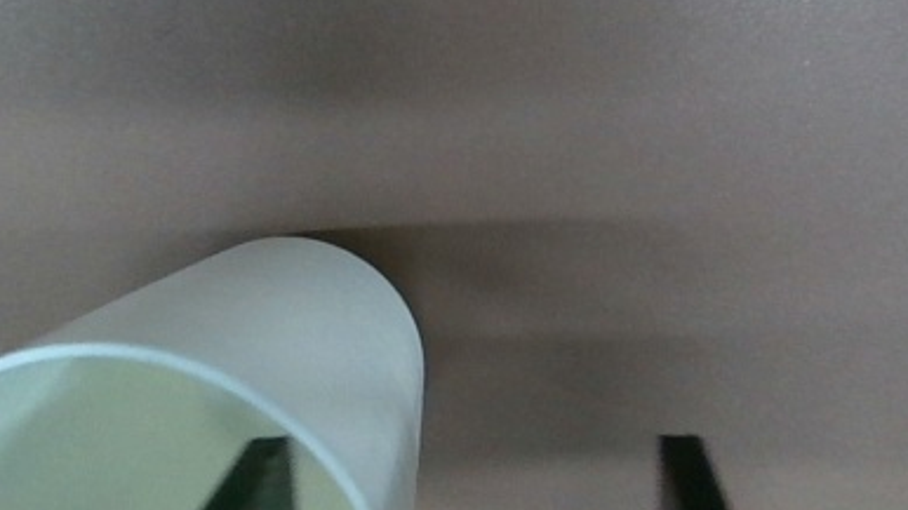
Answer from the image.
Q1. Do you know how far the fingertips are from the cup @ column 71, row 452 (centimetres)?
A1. The gap is 7.3 centimetres.

